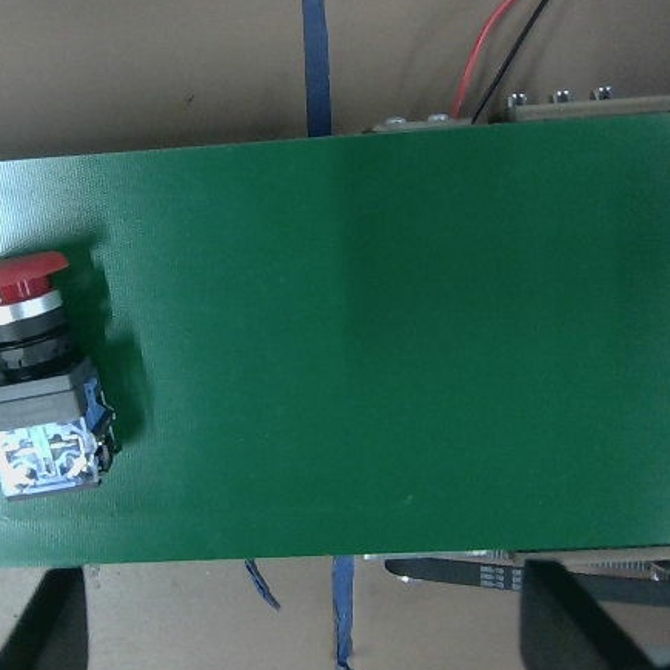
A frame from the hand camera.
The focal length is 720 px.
(1) How far is the glossy green conveyor belt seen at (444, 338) displaced sideways from the gripper fingers?
Solution: 5.7 centimetres to the right
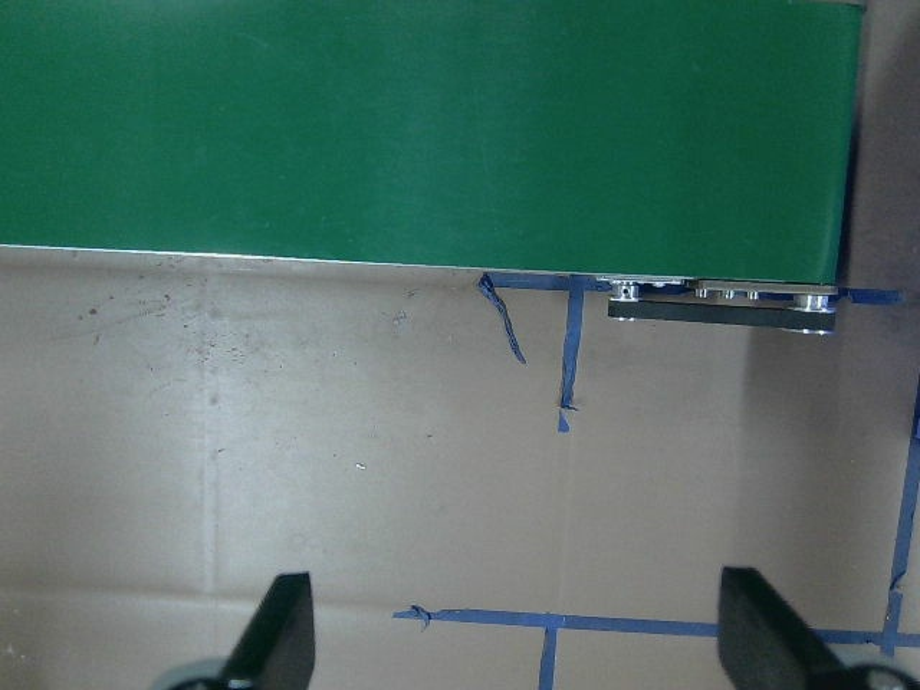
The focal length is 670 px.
(2) How far is the glossy green conveyor belt displaced sideways from the gripper fingers?
Solution: 9.5 centimetres to the right
